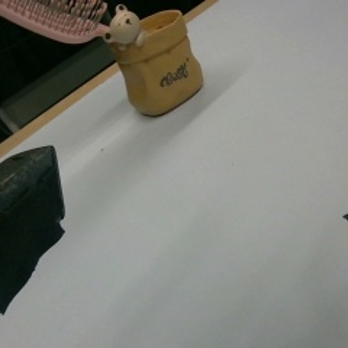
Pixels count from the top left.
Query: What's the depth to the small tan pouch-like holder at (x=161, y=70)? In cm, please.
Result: about 30.0 centimetres
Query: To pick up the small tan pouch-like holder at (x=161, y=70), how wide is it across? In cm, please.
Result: about 7.3 centimetres
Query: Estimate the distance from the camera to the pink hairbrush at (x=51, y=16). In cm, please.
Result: about 24.7 centimetres
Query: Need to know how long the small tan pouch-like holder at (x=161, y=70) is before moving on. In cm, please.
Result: about 10.3 centimetres
